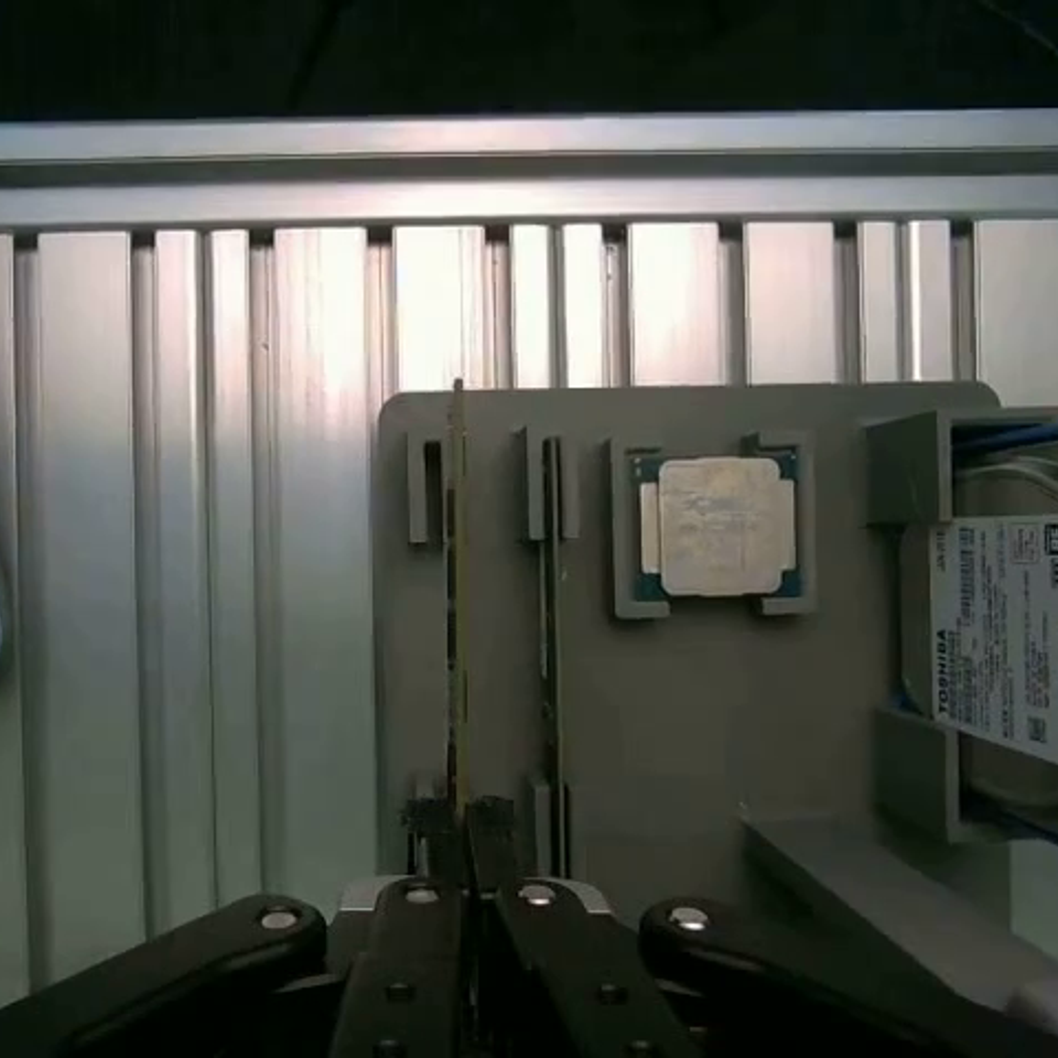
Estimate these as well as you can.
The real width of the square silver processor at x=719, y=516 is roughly 48 mm.
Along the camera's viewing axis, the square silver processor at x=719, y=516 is 272 mm out.
